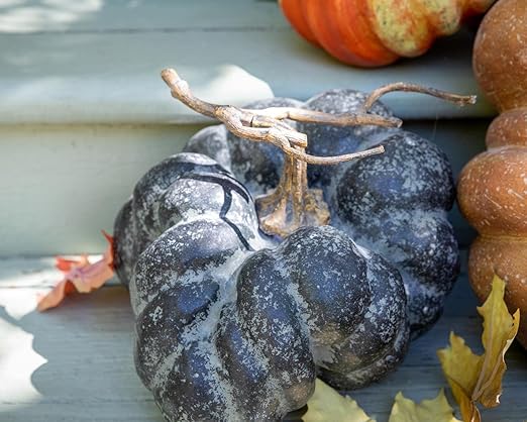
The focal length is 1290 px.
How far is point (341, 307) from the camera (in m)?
0.667
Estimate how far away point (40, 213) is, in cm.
84.9
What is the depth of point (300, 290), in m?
0.669
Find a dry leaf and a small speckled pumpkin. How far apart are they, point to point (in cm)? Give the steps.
Dry leaf: at (79, 277), depth ≈ 81.6 cm
Small speckled pumpkin: at (293, 285), depth ≈ 67.1 cm
Difference in the image plane ≈ 13.2 cm
Depth difference = 81.6 - 67.1 = 14.5 cm
Straight-line distance = √(difference in the image plane² + depth difference²) = √(13.2² + 14.5²) = 19.6 cm
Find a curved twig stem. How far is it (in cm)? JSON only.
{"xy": [295, 144], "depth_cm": 68.7}
